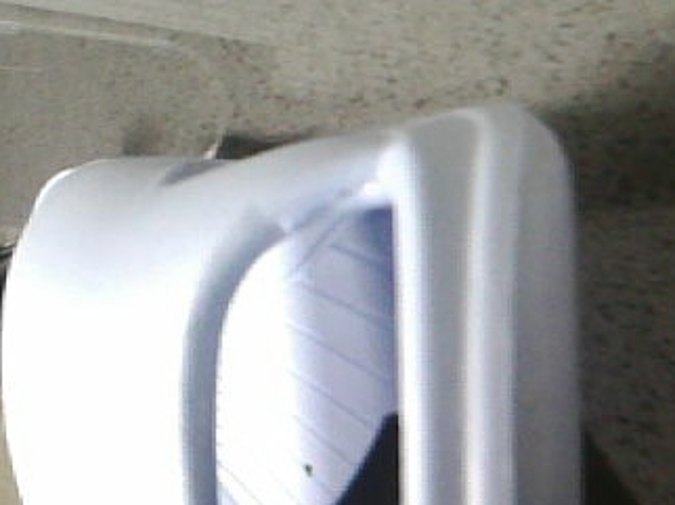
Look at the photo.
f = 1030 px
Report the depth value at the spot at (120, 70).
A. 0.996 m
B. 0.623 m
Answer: B
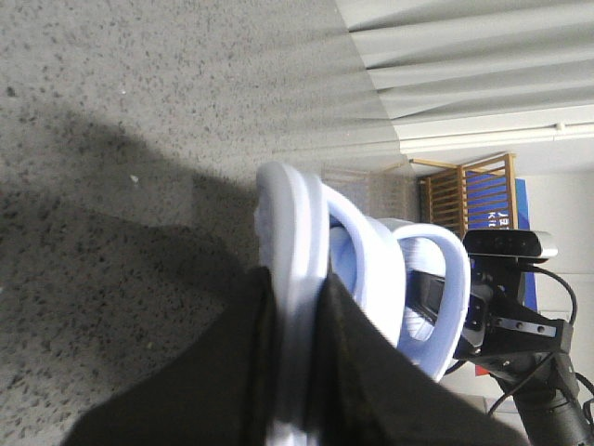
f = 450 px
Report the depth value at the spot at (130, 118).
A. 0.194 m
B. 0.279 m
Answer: A
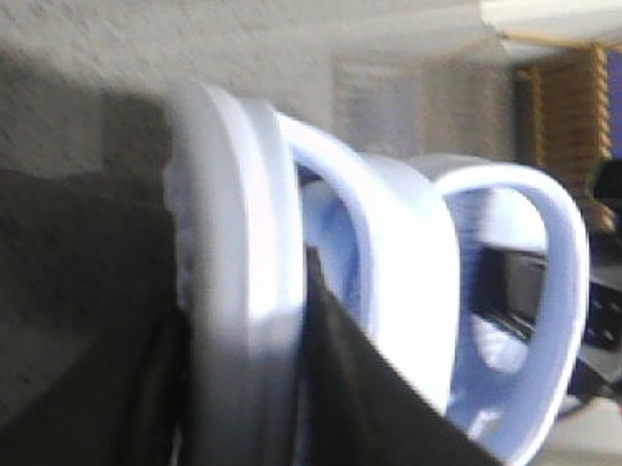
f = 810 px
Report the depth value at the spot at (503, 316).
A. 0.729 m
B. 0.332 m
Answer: B
